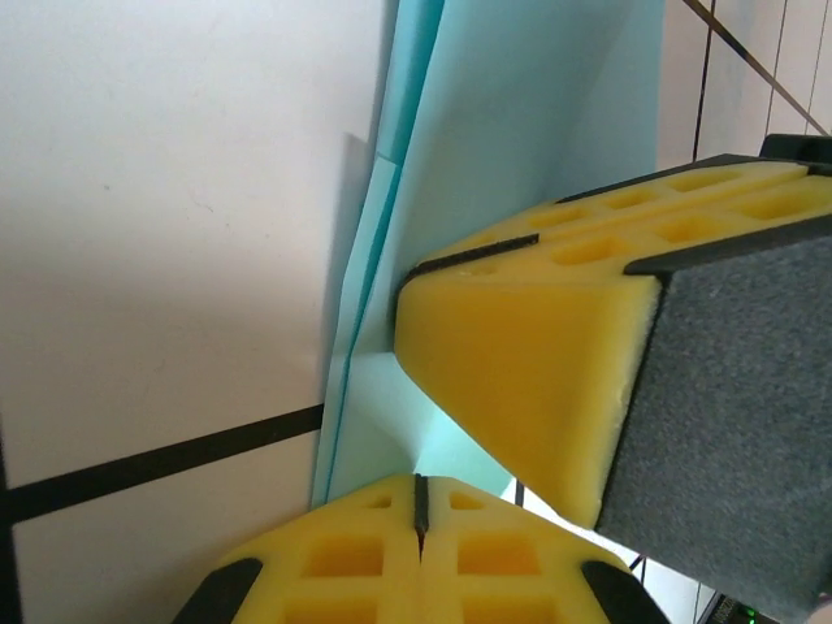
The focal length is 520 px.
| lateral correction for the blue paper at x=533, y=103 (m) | right 0.024 |
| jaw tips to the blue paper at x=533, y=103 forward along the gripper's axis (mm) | 47 |
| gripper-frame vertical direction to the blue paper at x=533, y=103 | up |
